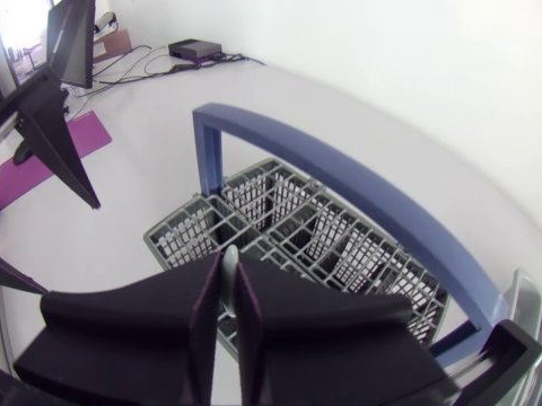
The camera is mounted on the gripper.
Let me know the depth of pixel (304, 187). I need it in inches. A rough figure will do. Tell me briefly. I'd estimate 9 inches.
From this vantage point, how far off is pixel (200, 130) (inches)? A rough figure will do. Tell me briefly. The depth is 6 inches.
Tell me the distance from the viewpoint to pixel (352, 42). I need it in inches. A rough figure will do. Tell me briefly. About 21 inches.
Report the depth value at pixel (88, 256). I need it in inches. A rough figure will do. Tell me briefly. Close to 11 inches.
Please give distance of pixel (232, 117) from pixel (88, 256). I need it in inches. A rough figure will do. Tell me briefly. That's roughly 12 inches.
